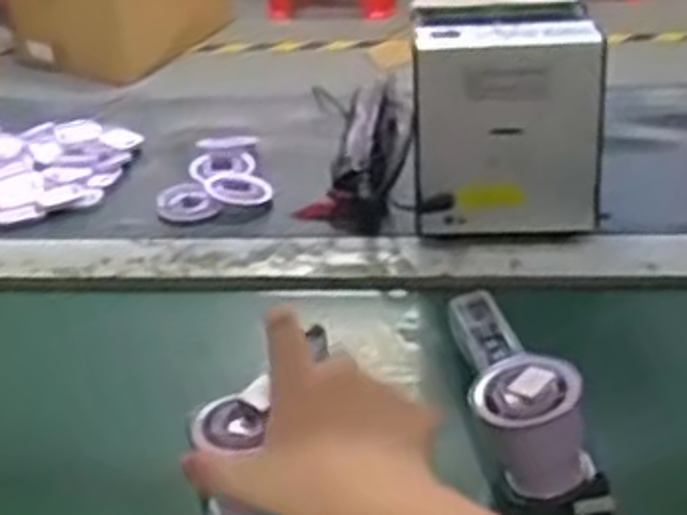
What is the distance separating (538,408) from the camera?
22.91 inches

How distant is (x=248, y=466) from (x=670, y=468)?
509 millimetres

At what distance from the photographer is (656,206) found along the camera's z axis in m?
1.17

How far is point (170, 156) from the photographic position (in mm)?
951

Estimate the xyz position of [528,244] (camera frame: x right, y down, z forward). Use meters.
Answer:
(0.130, -0.009, 0.794)

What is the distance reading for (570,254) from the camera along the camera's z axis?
0.79 meters

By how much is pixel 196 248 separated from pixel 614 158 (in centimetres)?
55.5

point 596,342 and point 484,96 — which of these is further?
point 596,342

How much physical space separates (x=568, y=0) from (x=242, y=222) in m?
0.29

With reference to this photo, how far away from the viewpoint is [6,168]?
3.017ft

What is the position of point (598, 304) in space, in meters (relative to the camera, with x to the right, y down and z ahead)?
(0.206, 0.038, 0.919)

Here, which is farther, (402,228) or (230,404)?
(402,228)

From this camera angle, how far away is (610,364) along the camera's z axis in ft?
3.06

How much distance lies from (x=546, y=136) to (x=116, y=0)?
2.13m

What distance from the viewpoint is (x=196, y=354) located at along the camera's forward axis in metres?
0.75

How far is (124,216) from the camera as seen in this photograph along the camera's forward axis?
2.848ft

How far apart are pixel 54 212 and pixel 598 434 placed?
49.5 cm

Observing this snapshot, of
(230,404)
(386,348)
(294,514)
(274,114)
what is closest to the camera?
(294,514)

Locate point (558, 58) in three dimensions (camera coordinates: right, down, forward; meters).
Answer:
(0.139, -0.129, 0.727)

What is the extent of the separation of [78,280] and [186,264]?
79 mm

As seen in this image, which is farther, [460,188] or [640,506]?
[640,506]

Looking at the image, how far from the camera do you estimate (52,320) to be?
789mm

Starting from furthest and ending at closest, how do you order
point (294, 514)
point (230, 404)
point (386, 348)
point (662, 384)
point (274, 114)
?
point (274, 114), point (662, 384), point (386, 348), point (230, 404), point (294, 514)
